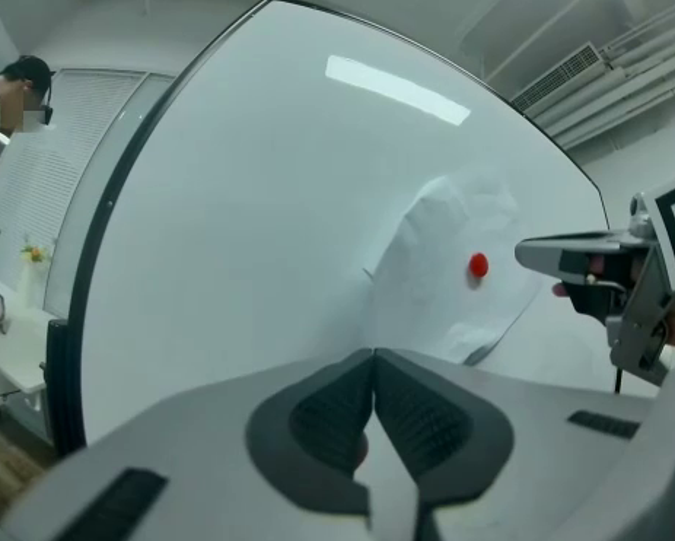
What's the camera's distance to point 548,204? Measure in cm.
Close to 30cm.
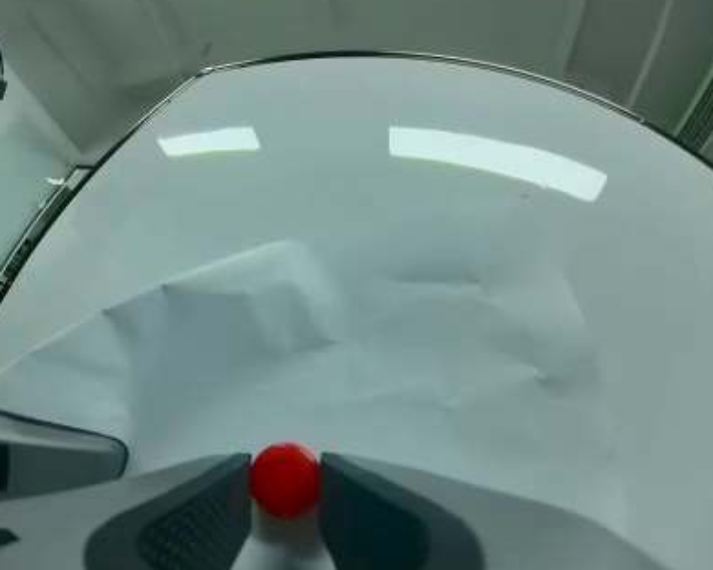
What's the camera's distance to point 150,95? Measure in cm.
Close to 215cm.
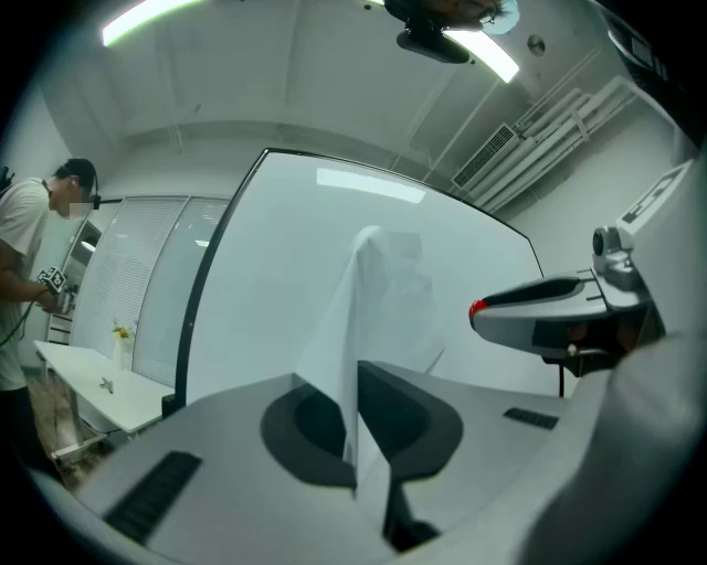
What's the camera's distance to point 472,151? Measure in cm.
Close to 136cm.
